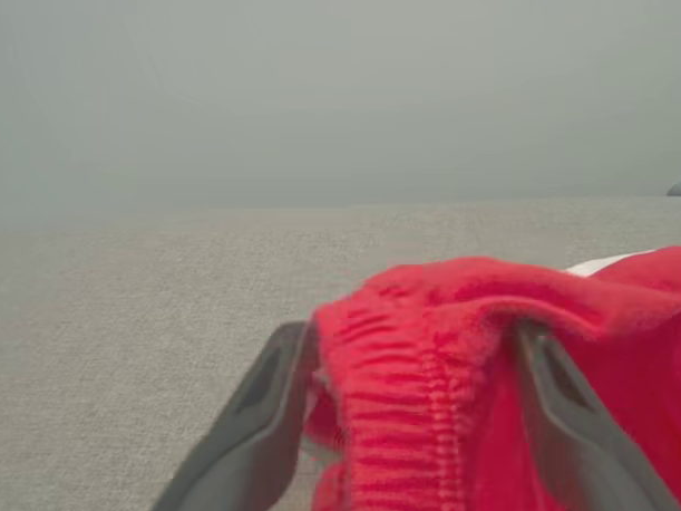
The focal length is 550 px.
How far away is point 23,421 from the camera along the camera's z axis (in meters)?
0.23

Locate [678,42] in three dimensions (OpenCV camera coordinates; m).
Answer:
(0.332, -0.212, 0.511)

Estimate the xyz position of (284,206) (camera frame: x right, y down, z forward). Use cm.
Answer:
(-6.2, -5.5, 66.2)

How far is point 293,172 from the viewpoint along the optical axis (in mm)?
640

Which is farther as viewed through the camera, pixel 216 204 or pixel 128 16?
pixel 216 204

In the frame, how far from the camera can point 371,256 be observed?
296mm

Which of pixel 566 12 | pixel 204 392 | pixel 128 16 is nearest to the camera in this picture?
pixel 204 392

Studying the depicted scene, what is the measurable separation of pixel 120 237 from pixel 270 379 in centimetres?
31.0

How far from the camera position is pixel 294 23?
55.3 centimetres

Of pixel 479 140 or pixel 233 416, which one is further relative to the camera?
pixel 479 140

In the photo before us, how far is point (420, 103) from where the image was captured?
578 mm

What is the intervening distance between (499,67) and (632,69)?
135mm

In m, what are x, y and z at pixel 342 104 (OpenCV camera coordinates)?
(0.004, -0.156, 0.589)

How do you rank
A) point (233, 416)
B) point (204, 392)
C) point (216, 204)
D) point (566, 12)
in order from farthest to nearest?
point (216, 204) > point (566, 12) > point (204, 392) > point (233, 416)

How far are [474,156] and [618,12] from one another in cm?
19.5

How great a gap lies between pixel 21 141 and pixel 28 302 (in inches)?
16.56

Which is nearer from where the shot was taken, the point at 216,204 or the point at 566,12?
the point at 566,12

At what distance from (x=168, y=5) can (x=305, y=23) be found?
129mm

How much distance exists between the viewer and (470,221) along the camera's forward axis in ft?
1.06

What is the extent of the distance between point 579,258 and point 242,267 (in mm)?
177

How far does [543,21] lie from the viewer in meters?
0.52

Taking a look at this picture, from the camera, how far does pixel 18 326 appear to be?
0.29 meters

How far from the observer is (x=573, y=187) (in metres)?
0.60
